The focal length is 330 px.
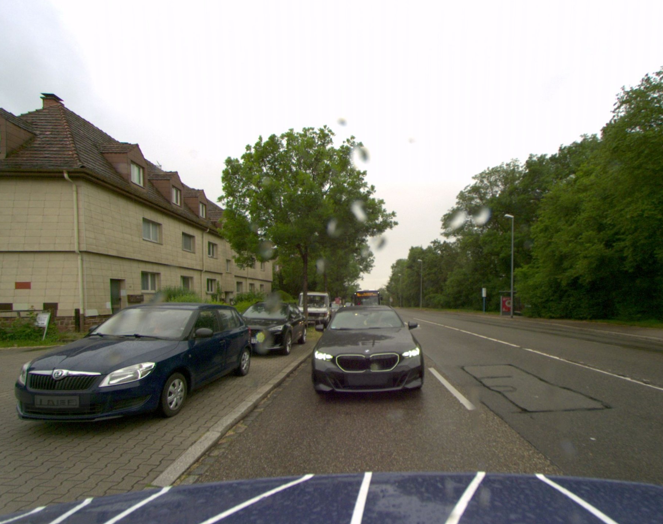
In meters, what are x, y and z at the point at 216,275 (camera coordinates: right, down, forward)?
(-8.41, 1.15, 26.34)

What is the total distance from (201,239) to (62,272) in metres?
9.99

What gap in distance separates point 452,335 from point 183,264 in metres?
16.2

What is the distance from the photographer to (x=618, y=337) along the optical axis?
47.0 ft

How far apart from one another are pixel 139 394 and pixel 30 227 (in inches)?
553

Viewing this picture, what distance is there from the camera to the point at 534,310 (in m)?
30.0

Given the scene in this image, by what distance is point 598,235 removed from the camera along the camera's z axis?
838 inches

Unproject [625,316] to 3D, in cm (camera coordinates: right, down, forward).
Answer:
(1975, 355, 1999)

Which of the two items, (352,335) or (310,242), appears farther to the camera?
(310,242)

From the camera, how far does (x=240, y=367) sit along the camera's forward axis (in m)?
6.74

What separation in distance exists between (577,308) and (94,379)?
1211 inches

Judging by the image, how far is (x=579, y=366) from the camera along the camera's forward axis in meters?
7.13

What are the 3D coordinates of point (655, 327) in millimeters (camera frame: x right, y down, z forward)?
(17780, 3490, 16036)

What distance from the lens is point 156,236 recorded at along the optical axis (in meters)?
19.4

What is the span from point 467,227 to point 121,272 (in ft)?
147

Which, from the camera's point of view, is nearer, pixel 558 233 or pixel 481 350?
pixel 481 350

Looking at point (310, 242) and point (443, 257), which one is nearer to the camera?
point (310, 242)

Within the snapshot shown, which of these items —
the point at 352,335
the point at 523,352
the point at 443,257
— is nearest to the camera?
the point at 352,335

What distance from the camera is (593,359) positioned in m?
7.87

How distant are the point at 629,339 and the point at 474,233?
33.7 meters

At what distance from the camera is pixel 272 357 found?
383 inches

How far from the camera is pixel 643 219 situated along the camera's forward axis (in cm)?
1324

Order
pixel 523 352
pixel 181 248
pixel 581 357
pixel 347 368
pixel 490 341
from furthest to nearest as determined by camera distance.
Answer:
pixel 181 248, pixel 490 341, pixel 523 352, pixel 581 357, pixel 347 368
